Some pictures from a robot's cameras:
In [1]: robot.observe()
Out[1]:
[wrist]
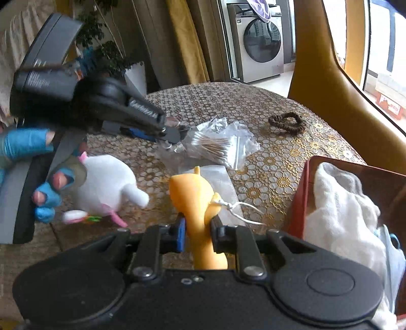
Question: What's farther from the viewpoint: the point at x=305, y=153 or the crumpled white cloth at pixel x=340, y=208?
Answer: The point at x=305, y=153 is the farther one.

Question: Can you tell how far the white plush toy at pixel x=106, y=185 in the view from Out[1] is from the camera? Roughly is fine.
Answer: Somewhere near 226 millimeters.

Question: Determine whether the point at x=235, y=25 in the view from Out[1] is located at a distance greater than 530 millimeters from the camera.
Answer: yes

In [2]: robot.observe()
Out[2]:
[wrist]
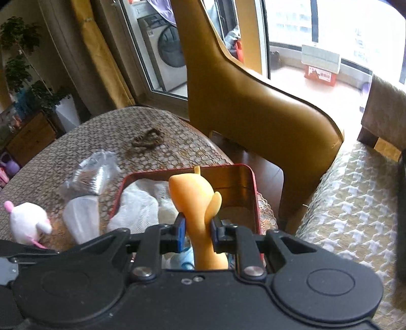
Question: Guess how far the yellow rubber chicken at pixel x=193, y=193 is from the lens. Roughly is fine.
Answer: Depth: 154 millimeters.

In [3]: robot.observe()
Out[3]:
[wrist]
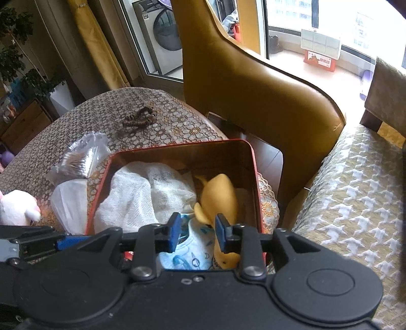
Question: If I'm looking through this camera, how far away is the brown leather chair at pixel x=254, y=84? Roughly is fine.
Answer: Close to 476 millimeters.

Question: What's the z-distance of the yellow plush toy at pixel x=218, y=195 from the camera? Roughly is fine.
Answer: About 188 millimeters from the camera.

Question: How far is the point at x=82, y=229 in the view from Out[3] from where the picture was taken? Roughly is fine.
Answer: Around 226 millimeters.

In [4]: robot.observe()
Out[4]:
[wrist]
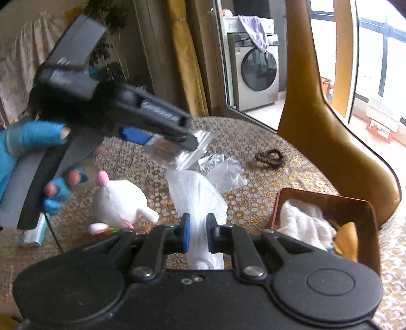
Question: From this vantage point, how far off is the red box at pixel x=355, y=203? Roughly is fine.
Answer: That's 226 millimeters.

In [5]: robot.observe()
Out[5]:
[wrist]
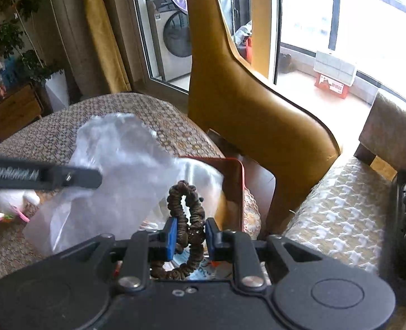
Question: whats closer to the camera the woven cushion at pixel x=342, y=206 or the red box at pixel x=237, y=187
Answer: The red box is closest.

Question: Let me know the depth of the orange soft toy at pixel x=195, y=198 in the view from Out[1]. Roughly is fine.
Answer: 150 millimeters from the camera.

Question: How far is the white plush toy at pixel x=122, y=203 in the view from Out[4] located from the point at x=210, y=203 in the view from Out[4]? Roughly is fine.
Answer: 197 millimeters

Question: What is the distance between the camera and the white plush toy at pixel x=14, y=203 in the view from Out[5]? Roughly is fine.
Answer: Around 265 millimeters.

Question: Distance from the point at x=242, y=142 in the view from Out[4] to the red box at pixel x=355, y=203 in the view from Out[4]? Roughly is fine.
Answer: Close to 329 millimeters.

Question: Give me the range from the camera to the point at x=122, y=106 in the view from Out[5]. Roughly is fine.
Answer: It's 543 millimeters away.

